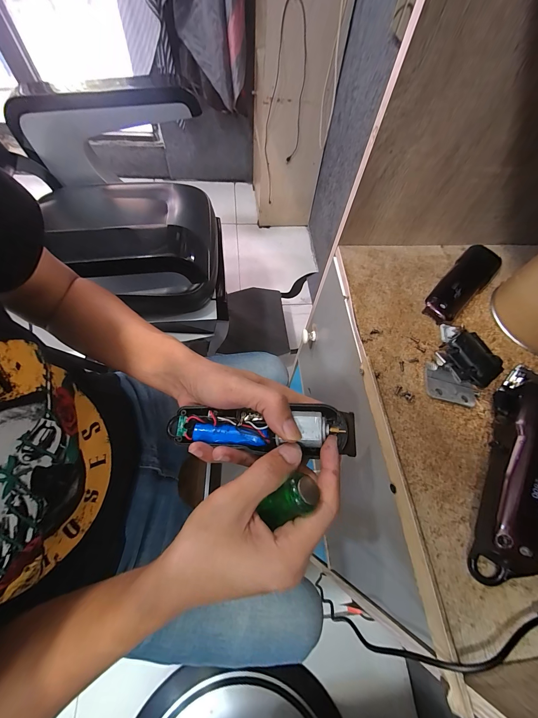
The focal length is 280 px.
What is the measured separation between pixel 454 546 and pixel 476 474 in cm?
6.2

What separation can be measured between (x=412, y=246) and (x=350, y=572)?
0.420m

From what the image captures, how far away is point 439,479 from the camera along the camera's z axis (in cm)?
23.2

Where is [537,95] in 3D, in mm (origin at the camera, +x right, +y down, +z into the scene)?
(209, -205, 220)

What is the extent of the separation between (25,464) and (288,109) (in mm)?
1501

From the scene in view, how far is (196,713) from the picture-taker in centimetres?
73.3

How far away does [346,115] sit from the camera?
107.0 cm

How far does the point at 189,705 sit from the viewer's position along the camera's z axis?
74.7cm

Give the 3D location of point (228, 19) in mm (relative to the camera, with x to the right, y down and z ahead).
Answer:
(-156, -1307, 1088)

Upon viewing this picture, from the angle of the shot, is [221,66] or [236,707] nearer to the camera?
[236,707]

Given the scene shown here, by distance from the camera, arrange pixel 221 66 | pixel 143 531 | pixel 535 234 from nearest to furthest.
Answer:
pixel 535 234 < pixel 143 531 < pixel 221 66

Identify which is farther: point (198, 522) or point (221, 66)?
point (221, 66)

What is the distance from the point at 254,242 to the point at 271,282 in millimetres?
305

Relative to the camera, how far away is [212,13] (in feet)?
3.519

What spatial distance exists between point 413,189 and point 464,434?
0.799 ft

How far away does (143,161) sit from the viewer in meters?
1.673

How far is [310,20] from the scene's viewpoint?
927 mm

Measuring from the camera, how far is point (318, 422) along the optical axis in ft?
0.731

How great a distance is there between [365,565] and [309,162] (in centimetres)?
153.2

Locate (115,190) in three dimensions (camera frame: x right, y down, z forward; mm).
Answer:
(-446, -490, 822)

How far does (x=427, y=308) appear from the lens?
1.000ft

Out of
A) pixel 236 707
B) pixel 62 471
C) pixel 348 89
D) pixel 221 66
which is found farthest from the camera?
pixel 221 66

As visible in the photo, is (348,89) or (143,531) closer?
(143,531)
